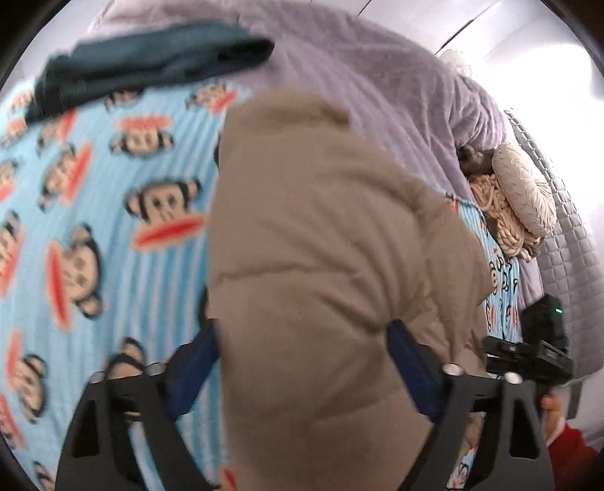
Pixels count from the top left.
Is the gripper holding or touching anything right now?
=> Its open jaws are over the tan puffy fabric and don't appear to be gripping anything, though whether they touch it is hard to tell.
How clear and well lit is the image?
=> The scene is brightly lit, with a washed-out area at the upper right, and the picture is somewhat soft and blurry.
How far from the camera would you say the lilac plush blanket @ <377, 86> is (inches)?
=> 20.8
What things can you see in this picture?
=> A tan puffy garment, a folded dark teal cloth, blue monkey-print bedding, a lilac plush blanket, some beige knotted or woven items, a grey quilted surface, gripper jaws, and a black device near a hand and red sleeve.
The spot at pixel <201, 419> or the spot at pixel <498, 280>, which one's closer?
=> spot at pixel <201, 419>
